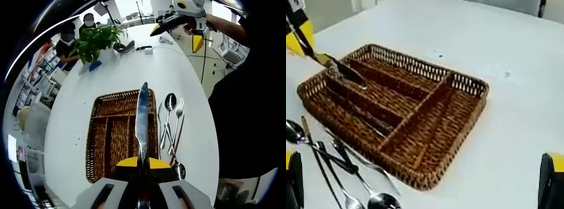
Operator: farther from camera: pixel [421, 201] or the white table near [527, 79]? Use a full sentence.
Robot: Comparing pixel [421, 201] with the white table near [527, 79], the object at greater depth is the white table near [527, 79].
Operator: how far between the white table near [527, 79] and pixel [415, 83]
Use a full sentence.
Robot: Going straight from the white table near [527, 79] to pixel [415, 83] covers 0.308m.
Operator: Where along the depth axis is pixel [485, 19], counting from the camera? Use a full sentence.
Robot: The camera depth at pixel [485, 19] is 0.845m.
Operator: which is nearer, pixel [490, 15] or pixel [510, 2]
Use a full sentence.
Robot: Looking at pixel [490, 15] and pixel [510, 2], the camera sits closer to pixel [490, 15].
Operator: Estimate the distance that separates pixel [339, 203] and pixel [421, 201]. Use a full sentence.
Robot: The estimated distance from pixel [421, 201] to pixel [339, 203] is 0.128m.
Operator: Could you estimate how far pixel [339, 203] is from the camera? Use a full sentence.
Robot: The distance between the lens and pixel [339, 203] is 0.291m.
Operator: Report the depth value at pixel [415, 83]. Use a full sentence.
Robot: From the lens, pixel [415, 83] is about 0.514m away.
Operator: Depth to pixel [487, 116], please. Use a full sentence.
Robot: Pixel [487, 116] is at a depth of 0.446m.
